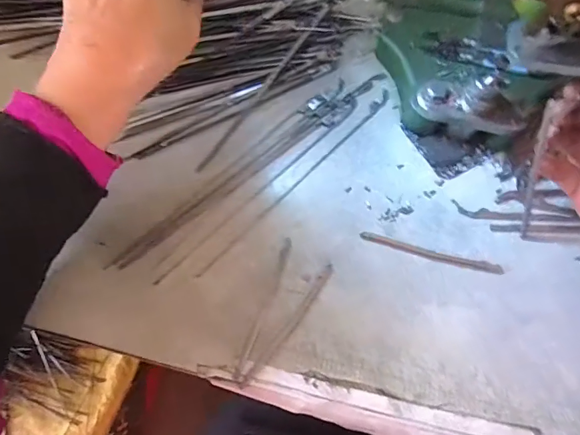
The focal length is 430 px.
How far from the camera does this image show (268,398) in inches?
10.41

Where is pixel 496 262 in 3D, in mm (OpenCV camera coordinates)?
(145, 32, 299)

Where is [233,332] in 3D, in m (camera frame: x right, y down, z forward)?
(-0.037, 0.076, 0.280)

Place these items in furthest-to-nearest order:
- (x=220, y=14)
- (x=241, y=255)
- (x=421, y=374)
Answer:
(x=220, y=14) > (x=241, y=255) > (x=421, y=374)

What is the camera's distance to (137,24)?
237 mm

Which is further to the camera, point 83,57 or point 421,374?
point 421,374

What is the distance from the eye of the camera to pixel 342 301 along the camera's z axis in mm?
287

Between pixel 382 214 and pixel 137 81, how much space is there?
0.603 ft

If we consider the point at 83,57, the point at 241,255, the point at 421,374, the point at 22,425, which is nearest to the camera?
the point at 83,57

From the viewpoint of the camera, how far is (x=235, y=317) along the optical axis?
0.285 metres

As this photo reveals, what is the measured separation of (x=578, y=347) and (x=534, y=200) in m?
0.105

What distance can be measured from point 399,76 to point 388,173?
84 mm

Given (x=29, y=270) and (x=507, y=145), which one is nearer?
(x=29, y=270)

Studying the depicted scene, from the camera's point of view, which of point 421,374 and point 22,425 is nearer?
point 421,374

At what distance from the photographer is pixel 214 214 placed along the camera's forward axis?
0.311 meters

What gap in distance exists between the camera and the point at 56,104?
22.4 centimetres

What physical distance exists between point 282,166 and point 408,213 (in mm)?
100

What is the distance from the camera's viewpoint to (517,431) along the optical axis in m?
0.260

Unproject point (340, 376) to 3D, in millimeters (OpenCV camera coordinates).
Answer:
(32, 101, 271)

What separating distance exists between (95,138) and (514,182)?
0.288m

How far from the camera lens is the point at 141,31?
0.239 meters

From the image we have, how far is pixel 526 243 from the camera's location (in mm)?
304

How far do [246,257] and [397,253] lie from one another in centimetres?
10.6
